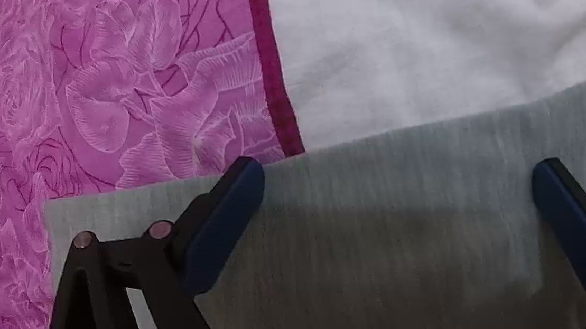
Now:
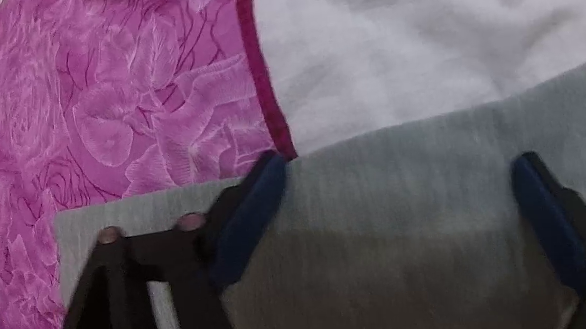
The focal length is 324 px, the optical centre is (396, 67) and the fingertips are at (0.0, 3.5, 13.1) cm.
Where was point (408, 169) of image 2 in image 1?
[429, 171]
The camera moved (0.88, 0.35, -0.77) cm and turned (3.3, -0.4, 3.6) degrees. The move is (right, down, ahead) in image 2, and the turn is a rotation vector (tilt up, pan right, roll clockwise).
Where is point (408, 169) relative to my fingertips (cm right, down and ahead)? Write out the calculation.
Same point in image 1: (429, 171)
Lens distortion: small
Without the rotation = (429, 171) rotated by (-3.3, 0.4, -3.6) degrees = (439, 190)
Shift in x = 439 - 408 = 31 px
Pixels from centre = 439 - 396 = 43 px
Depth = (focal length * move right - pixels from centre * move ahead) / shift = (324 * 0.88 - 43 * (-0.77)) / 31 = (285.12 - (-33.11)) / 31 = 318.23 / 31 = 10.3 cm
Right of the camera ≈ 0.4 cm
Down from the camera ≈ 3.4 cm
From the fingertips = (right, down, depth) - fingertips = (0.4, 3.4, 10.3) - (0.0, 3.5, 13.1) = (0.4, -0.1, -2.8) cm
Between the fingers? maybe
